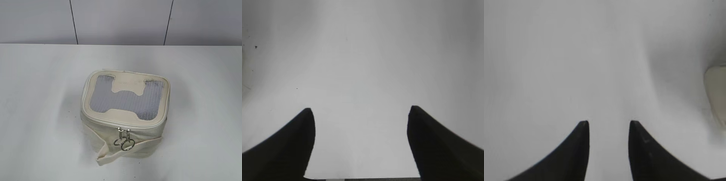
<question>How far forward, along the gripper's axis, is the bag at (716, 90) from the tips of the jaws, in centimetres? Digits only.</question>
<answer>21.8</answer>
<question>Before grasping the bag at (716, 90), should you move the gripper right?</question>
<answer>yes</answer>
